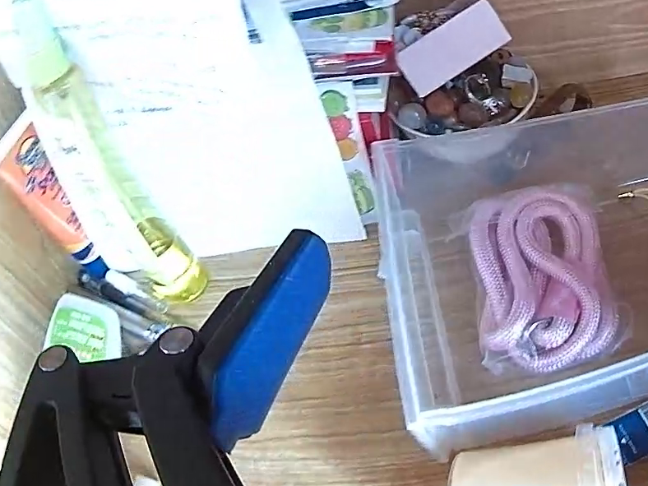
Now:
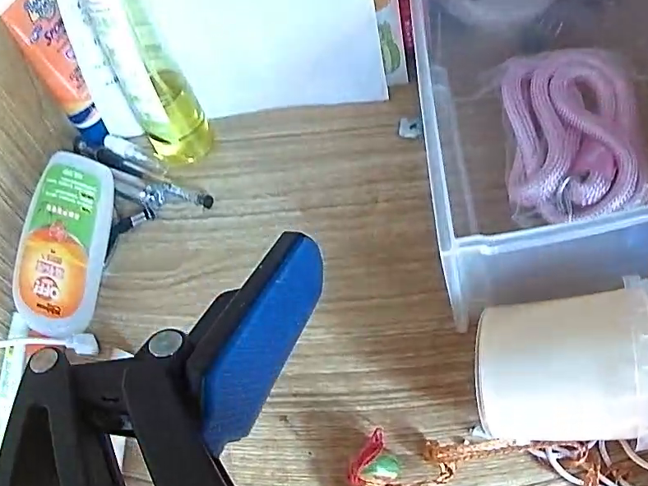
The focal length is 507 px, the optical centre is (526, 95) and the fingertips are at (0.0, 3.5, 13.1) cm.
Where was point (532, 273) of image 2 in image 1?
[494, 432]
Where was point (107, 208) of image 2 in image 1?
[116, 345]
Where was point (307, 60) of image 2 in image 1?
[285, 205]
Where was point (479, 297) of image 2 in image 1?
[448, 451]
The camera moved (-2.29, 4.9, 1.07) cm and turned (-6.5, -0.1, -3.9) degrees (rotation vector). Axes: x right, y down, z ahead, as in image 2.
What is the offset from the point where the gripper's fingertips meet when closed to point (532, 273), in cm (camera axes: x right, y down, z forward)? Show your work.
Same point in image 1: (494, 432)
Lens distortion: too large to triangulate
Depth by eye ~ 18.6 cm
Right of the camera ~ 0.2 cm
Down from the camera ~ 6.8 cm
From the fingertips = (right, down, depth) - fingertips = (0.2, 6.8, 18.6) - (0.0, 3.5, 13.1) = (0.2, 3.3, 5.5) cm
Between the fingers? no
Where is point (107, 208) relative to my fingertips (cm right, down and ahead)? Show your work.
Same point in image 1: (116, 345)
Lens distortion: too large to triangulate
Depth by eye ~ 20.9 cm
Right of the camera ~ -23.9 cm
Down from the camera ~ 6.4 cm
From the fingertips = (right, down, depth) - fingertips = (-23.9, 6.4, 20.9) - (0.0, 3.5, 13.1) = (-23.9, 2.9, 7.8) cm
Between the fingers? no
